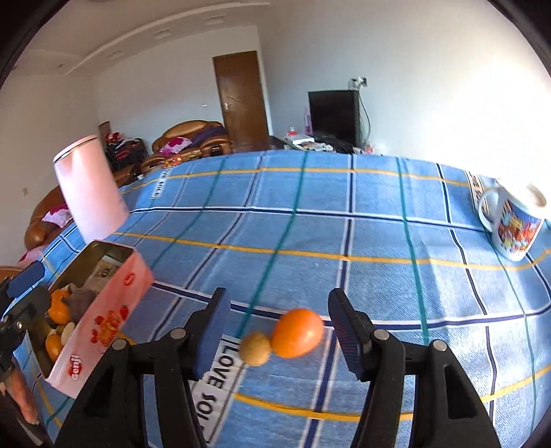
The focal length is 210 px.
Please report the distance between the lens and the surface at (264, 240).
Roughly 26.2 centimetres
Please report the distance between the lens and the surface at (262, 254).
Roughly 24.0 centimetres
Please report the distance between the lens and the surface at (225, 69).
Roughly 307.7 centimetres
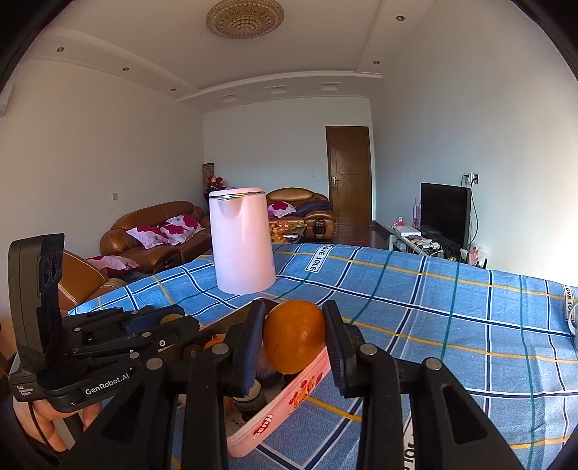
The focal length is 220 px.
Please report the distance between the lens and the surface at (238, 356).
Roughly 7.5 centimetres
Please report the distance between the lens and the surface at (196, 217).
Roughly 338.1 centimetres
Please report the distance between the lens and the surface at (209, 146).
Roughly 419.1 centimetres
